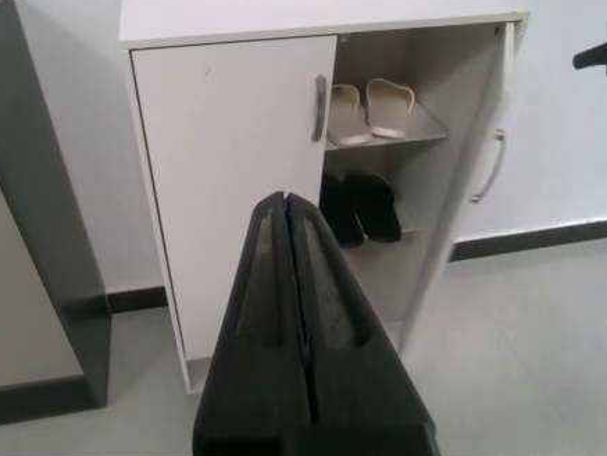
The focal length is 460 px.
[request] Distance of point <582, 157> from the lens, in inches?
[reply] 54.3 inches
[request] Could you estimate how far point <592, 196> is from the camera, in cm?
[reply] 151.6 centimetres
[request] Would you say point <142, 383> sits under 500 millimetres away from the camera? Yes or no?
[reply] no
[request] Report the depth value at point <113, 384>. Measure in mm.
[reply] 1052 millimetres
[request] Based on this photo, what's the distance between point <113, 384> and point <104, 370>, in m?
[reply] 0.041 metres
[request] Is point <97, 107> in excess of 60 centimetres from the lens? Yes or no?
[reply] yes
